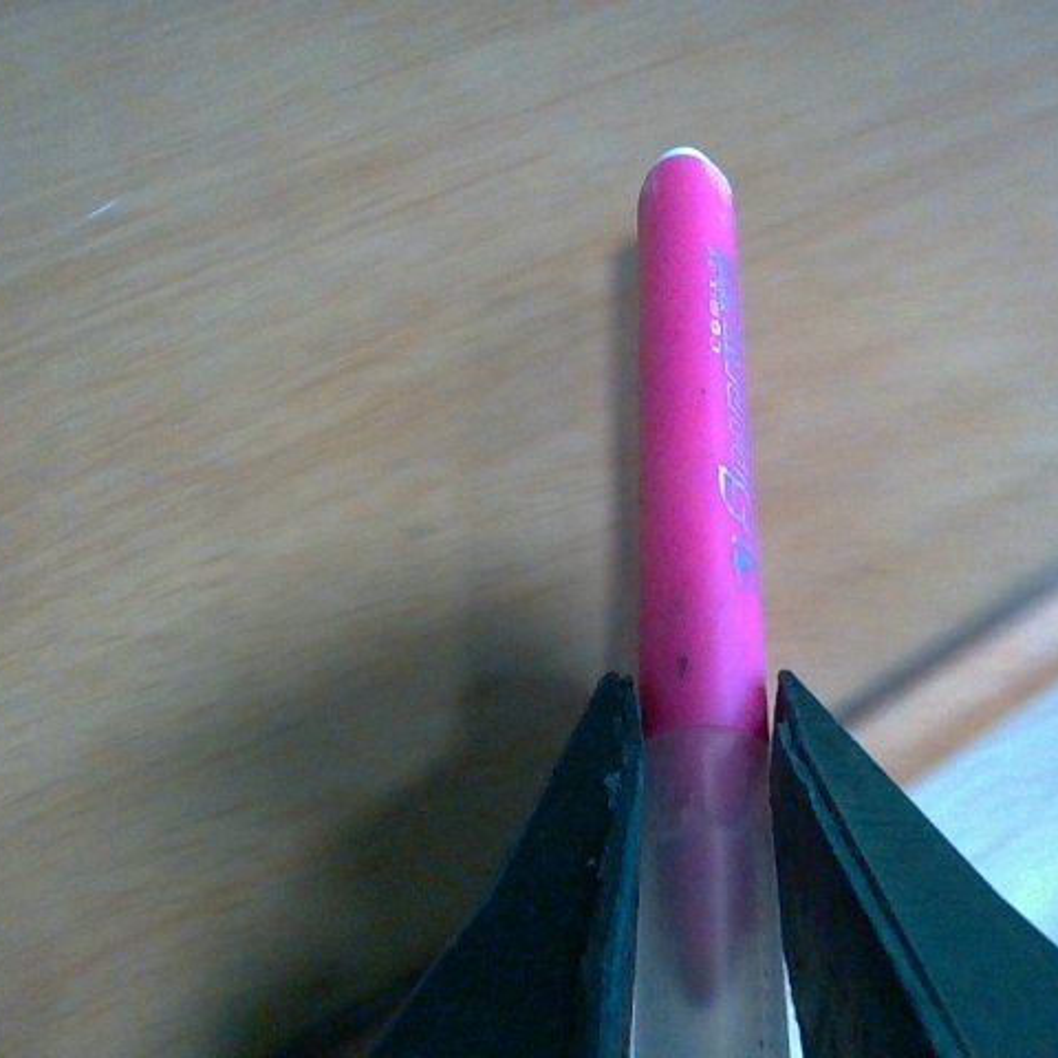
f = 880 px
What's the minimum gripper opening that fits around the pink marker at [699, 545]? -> 0.015 m
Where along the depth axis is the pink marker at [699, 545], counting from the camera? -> 0.108 m
